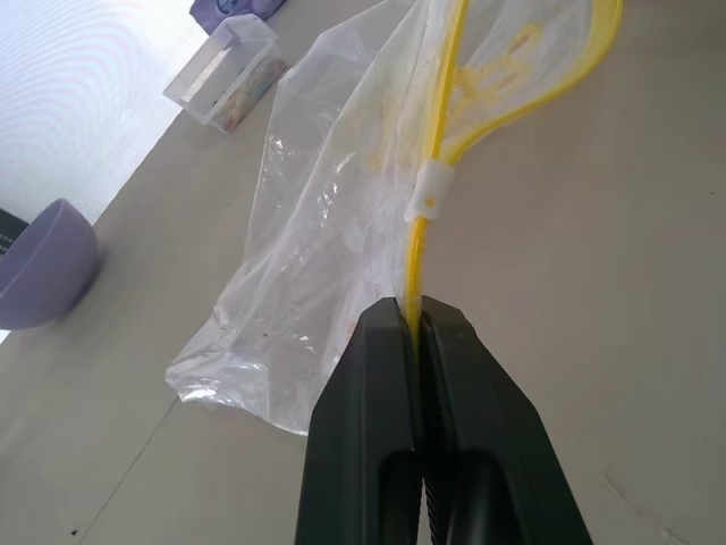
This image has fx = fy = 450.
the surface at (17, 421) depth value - 0.443 m
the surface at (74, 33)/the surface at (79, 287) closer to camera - The surface at (79, 287)
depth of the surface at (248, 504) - 0.193 m
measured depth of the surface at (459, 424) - 0.062 m
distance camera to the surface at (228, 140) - 0.476 m
